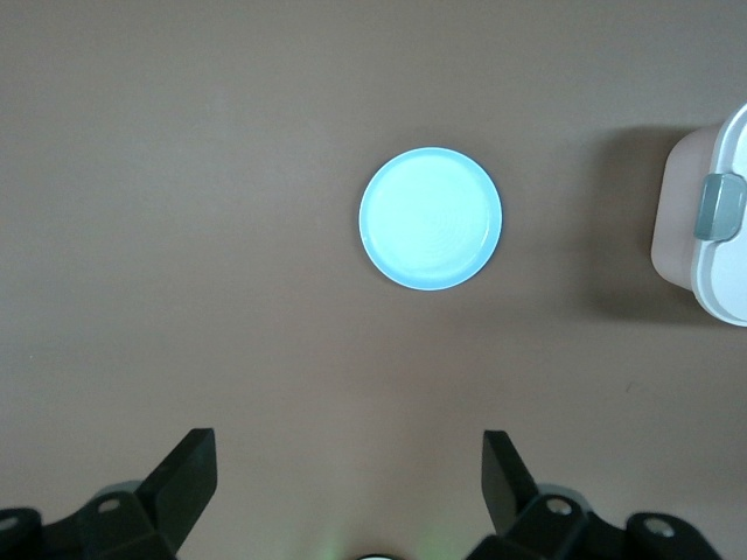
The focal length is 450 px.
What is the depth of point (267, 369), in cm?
66.0
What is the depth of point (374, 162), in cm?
59.8
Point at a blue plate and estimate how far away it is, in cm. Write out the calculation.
Position in the image: (432, 212)
Edges: (430, 147), (430, 289)
Apparent span = 289 - 147 = 142 px
True span ≈ 18.5 cm
Depth = focal length × true span / apparent span = 450 × 18.5 / 142 = 58.6 cm
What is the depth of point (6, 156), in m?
0.617
